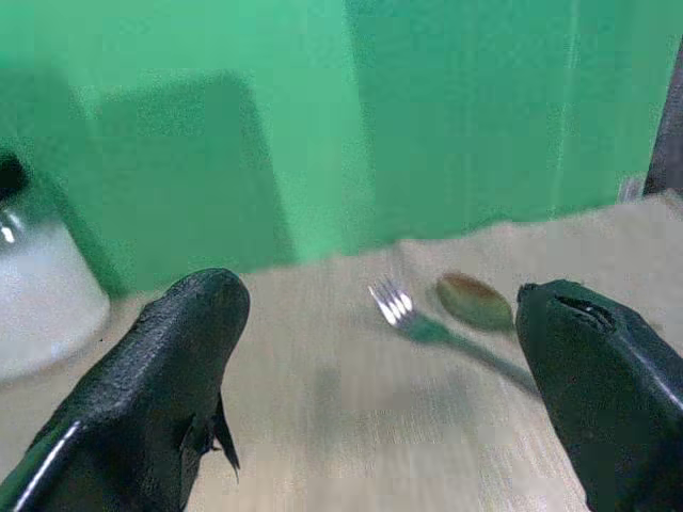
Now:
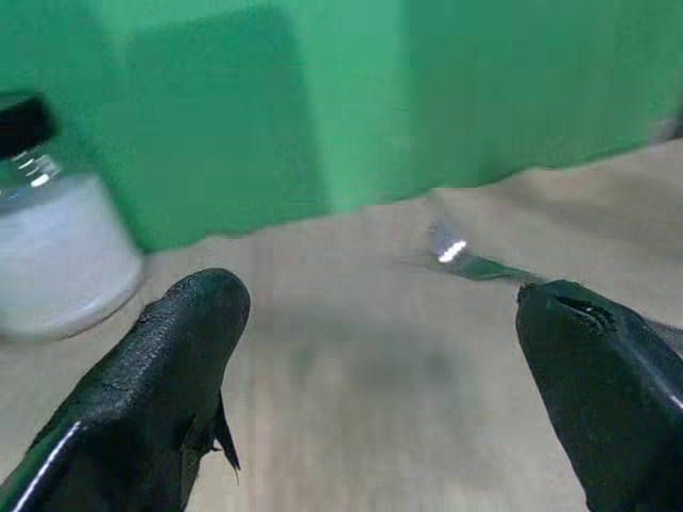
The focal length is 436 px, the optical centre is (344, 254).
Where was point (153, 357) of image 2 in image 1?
on the gripper
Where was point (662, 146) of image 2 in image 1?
[631, 202]
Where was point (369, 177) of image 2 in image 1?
[332, 229]
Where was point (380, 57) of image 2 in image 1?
[337, 118]
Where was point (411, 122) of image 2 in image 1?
[371, 178]
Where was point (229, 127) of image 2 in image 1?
[194, 182]
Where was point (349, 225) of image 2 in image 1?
[311, 276]
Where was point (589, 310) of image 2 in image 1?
on the gripper
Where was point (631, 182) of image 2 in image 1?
[593, 241]
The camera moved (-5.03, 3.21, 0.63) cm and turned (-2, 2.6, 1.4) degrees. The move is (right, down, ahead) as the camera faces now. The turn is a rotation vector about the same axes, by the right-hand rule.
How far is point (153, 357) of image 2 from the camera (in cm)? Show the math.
Match in image 1: it moves with the camera, so can't triangulate
Estimated depth ≈ 6.6 cm
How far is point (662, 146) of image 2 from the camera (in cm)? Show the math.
Match in image 1: (631, 202)
Lens distortion: small
Corrected for the turn = (631, 202) rotated by (2, -2.6, -1.4) degrees = (603, 182)
Parallax in x = 603 - 662 = -59 px
Pixels from centre = 603 - 344 = 259 px
Depth = (focal length * move right - pixels from centre * move ahead) / parallax = (436 * (-5.03) - 259 * 0.63) / (-59) = (-2193.08 - 163.17) / (-59) = -2356.25 / (-59) = 39.9 cm
